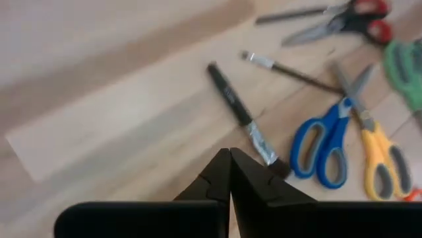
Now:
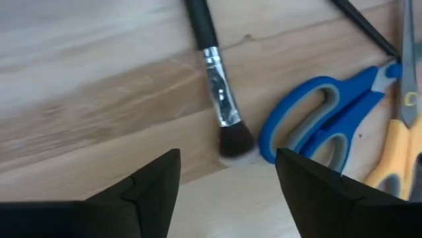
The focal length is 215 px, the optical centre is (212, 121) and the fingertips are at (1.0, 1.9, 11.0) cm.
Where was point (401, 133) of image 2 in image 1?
[371, 136]
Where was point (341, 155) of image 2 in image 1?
[341, 161]
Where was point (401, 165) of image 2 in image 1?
[381, 157]
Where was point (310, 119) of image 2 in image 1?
[314, 145]
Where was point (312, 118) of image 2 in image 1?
[315, 144]
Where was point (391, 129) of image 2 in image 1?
[364, 135]
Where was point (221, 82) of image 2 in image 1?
[260, 139]
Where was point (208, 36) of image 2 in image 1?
[247, 117]
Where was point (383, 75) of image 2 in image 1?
[342, 106]
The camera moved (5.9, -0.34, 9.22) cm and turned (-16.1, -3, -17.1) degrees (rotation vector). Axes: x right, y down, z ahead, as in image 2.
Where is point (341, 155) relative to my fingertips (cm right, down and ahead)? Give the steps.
Match in image 1: (341, 161)
Lens distortion: small, but the point shifts too little to triangulate reliably
Depth ≈ 16.7 cm
Right of the camera = (x − centre x) × depth / focal length = (341 − 212) × 16.7 / 215 = 10.0 cm
Down from the camera = (y − centre y) × depth / focal length = (155 − 121) × 16.7 / 215 = 2.6 cm
Offset = (right, down, depth) − fingertips = (10.0, 2.6, 16.7) − (1.0, 1.9, 11.0) = (9.0, 0.7, 5.7) cm
Between the fingers? no
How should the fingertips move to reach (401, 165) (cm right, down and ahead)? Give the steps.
Match in image 1: (381, 157)
Lens distortion: small, but the point shifts too little to triangulate reliably
Depth ≈ 18.4 cm
Right of the camera ≈ 16.5 cm
Down from the camera ≈ 3.8 cm
Offset = (right, down, depth) − fingertips = (16.5, 3.8, 18.4) − (1.0, 1.9, 11.0) = (15.5, 1.9, 7.4) cm
Between the fingers? no
